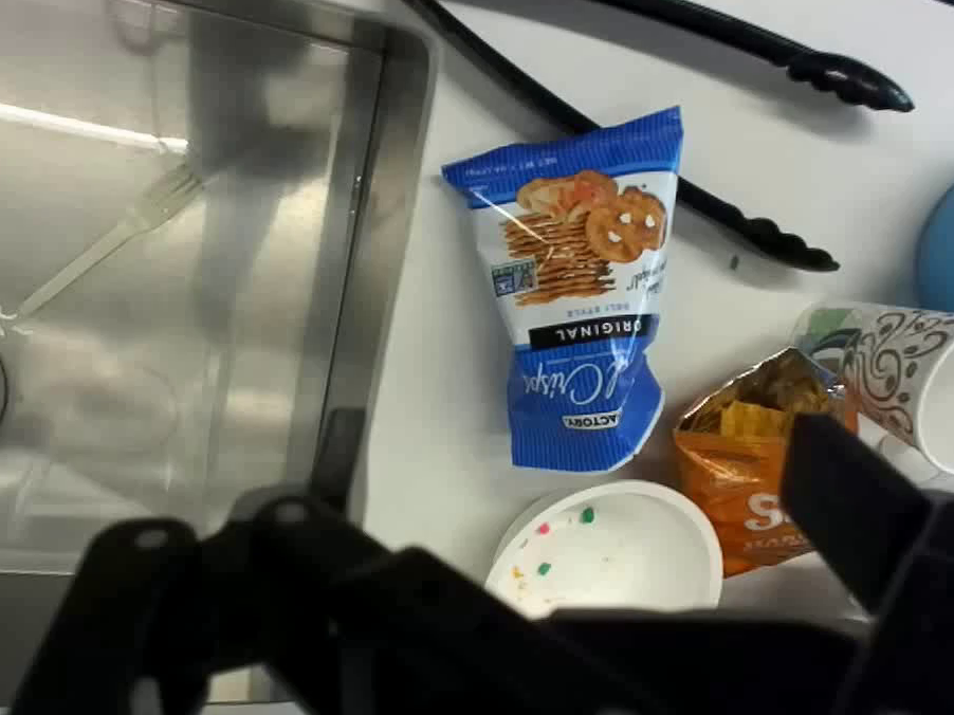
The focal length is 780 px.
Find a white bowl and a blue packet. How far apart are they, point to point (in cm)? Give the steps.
White bowl: at (607, 547), depth ≈ 49.9 cm
Blue packet: at (570, 198), depth ≈ 38.2 cm
Gap across the image ≈ 20.4 cm
Depth gap = 49.9 − 38.2 = 11.7 cm
Total distance = √(gap across the image² + depth gap²) = √(20.4² + 11.7²) = 23.5 cm
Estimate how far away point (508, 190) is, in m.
0.387
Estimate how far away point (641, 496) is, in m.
0.440
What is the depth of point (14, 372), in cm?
56.6
